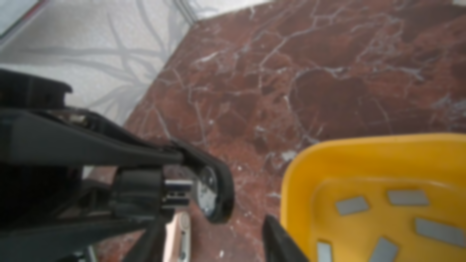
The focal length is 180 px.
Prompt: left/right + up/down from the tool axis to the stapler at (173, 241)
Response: Left by 53 mm; down by 168 mm

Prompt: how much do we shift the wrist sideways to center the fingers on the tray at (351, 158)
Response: Right by 143 mm

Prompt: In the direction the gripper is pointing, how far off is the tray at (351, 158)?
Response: 84 mm

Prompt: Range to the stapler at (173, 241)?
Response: 254 mm

